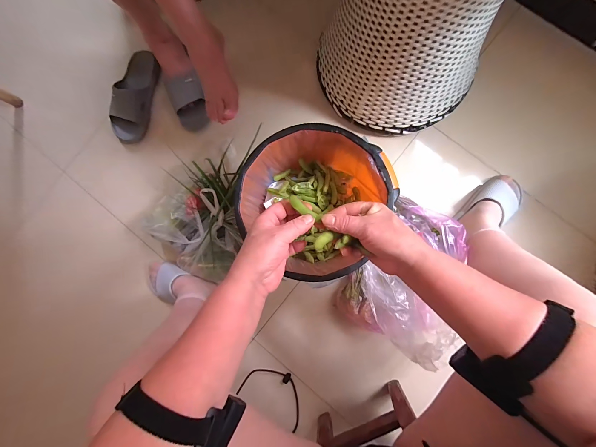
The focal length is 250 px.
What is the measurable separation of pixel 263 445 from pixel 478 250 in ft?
1.718

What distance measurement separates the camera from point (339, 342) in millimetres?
695

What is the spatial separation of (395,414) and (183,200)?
2.314 ft

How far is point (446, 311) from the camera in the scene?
0.268 meters

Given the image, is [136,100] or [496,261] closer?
[496,261]

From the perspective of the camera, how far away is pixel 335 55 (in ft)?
2.079

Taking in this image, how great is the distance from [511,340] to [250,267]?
0.257 metres

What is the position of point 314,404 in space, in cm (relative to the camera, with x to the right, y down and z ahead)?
(4.5, 49.7, 69.4)

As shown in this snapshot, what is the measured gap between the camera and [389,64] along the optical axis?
0.540 metres

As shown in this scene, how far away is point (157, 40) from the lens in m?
0.672

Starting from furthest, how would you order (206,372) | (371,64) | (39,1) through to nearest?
1. (39,1)
2. (371,64)
3. (206,372)

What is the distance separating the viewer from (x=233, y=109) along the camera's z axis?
0.523 meters

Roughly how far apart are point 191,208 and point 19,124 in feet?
2.400

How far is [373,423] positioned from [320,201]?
51.5 centimetres

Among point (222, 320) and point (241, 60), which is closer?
point (222, 320)

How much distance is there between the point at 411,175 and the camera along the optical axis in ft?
5.013

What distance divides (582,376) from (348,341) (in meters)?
0.537

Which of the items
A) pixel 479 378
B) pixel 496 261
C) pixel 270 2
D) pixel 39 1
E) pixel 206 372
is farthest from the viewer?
pixel 39 1

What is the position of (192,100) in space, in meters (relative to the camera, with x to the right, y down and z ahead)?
(-0.318, -0.371, 0.761)

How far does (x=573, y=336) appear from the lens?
0.218 metres

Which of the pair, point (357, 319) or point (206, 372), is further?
point (357, 319)

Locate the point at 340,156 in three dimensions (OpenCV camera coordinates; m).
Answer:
(0.089, -0.142, 0.532)

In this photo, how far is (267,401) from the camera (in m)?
0.689
